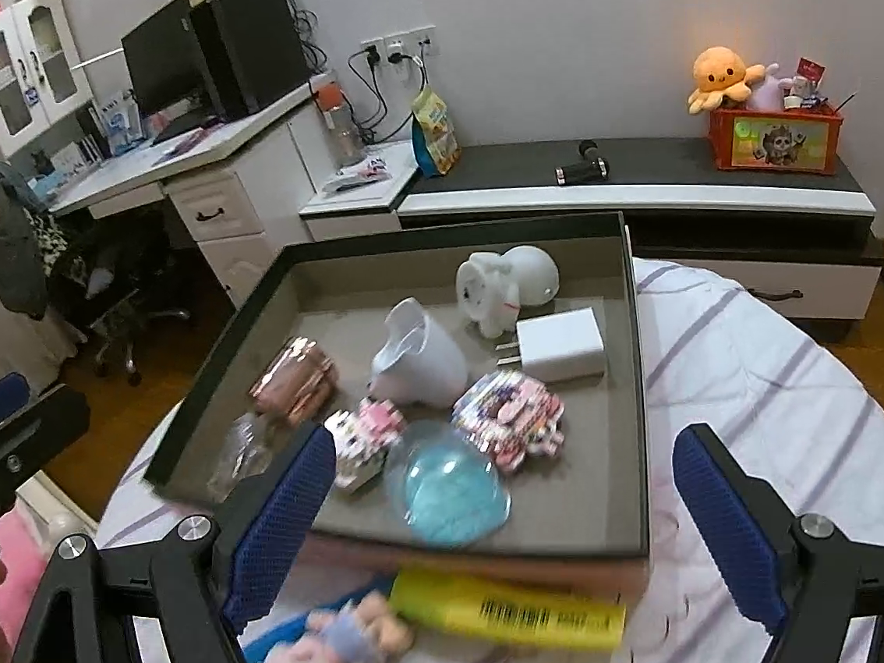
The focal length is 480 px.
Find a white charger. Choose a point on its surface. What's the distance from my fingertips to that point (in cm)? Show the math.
Where the fingertips would meet: pixel (505, 434), depth ~ 12.9 cm
White charger: pixel (560, 349), depth ~ 27.8 cm
Ahead = object depth - fingertip depth = 27.8 - 12.9 = 14.9 cm
Right of the fingertips ~ 3.3 cm
Down from the fingertips ~ -0.9 cm
Total distance = sqrt(ahead**2 + right**2 + down**2) = sqrt(14.9**2 + 3.3**2 + (-0.9)**2) = 15.3 cm
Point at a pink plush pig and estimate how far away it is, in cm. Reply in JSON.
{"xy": [323, 656], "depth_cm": 15.6}
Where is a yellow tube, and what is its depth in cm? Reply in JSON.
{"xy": [510, 612], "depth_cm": 16.9}
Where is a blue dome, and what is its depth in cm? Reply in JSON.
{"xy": [449, 492], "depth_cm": 23.6}
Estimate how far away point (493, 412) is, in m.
0.25
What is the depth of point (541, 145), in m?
1.31
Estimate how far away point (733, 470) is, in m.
0.09
